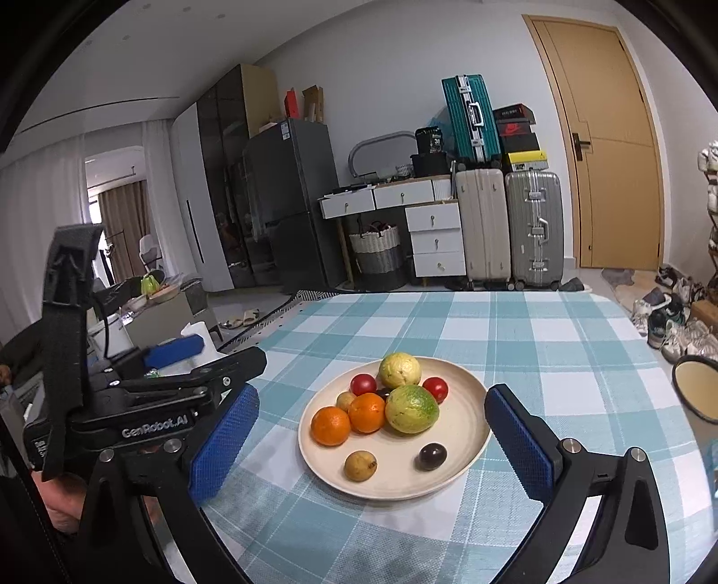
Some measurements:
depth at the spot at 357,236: 213.6 centimeters
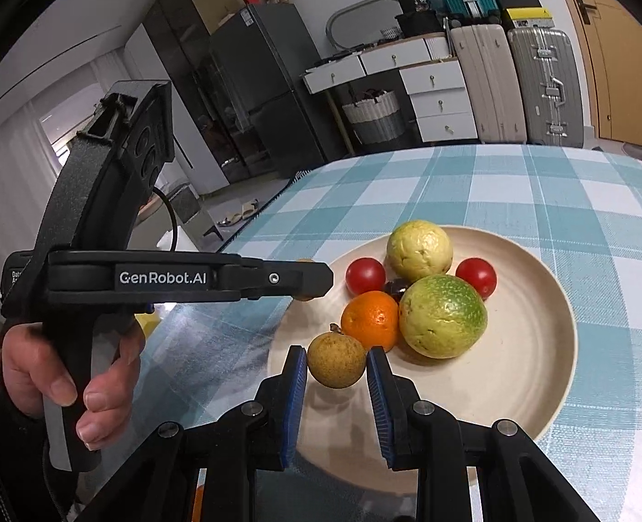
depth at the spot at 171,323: 34.1 centimeters
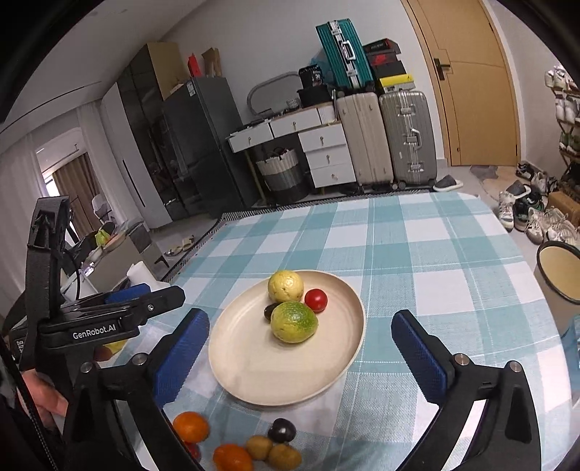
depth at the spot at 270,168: 199.8 centimeters
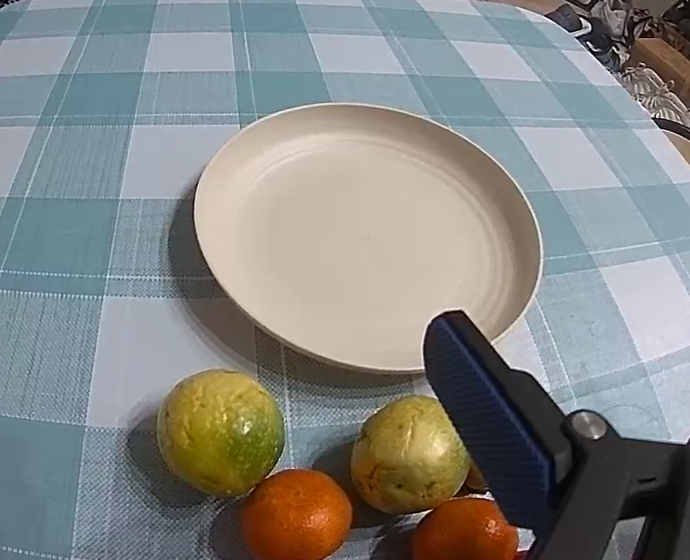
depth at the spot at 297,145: 36.7 centimeters
